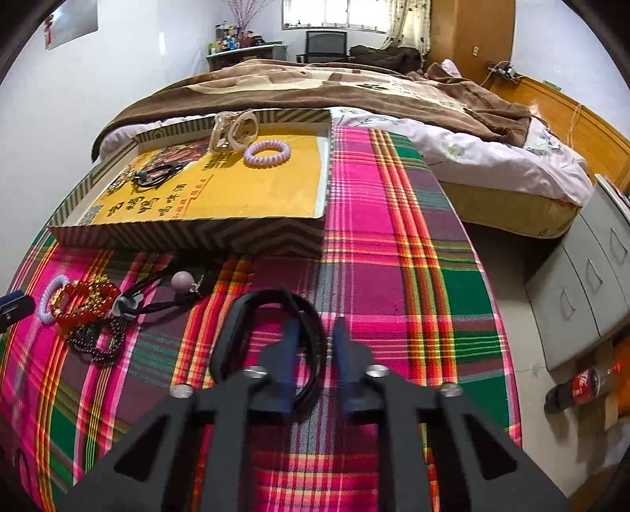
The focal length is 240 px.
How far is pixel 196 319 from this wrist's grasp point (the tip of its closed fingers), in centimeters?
7.1

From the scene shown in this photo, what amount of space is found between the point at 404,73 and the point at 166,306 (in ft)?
8.012

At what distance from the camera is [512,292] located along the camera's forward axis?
687 millimetres

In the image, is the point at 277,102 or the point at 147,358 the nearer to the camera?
the point at 147,358

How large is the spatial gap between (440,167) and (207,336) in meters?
0.587

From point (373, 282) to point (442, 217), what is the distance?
0.099m

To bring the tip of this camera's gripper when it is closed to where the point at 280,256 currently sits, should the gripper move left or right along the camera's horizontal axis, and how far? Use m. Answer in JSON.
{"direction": "left", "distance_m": 0.022}

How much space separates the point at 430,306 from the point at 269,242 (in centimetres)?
10.8

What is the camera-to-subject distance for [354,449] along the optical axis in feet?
0.290

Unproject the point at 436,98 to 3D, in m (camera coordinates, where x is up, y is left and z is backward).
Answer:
(0.826, -0.612, -0.877)

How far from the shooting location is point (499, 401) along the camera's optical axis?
0.304ft

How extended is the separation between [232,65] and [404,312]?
2827 mm

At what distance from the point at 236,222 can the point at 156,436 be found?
116 millimetres

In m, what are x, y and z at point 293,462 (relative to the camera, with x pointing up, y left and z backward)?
(-0.091, 0.009, -0.085)

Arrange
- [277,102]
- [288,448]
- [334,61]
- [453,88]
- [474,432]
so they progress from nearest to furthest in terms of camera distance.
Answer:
[474,432], [288,448], [277,102], [453,88], [334,61]

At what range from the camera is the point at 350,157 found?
251 millimetres

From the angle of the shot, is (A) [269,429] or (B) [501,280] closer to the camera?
(A) [269,429]

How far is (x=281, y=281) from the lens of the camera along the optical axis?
149 millimetres

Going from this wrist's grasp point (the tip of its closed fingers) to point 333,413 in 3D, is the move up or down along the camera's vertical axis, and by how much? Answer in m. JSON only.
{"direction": "down", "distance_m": 0.035}

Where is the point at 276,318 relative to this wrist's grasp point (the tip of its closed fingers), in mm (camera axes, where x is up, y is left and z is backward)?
(7, 22, -4)

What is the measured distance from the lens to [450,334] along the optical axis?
0.405ft

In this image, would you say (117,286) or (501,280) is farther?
(501,280)

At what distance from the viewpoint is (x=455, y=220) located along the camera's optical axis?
0.187 metres

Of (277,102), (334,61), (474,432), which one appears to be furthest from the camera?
(334,61)

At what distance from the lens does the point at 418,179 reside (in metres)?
0.227

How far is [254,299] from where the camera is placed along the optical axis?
127 mm

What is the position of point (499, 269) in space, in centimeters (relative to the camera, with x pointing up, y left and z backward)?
(-1.8, -73.7, -75.0)
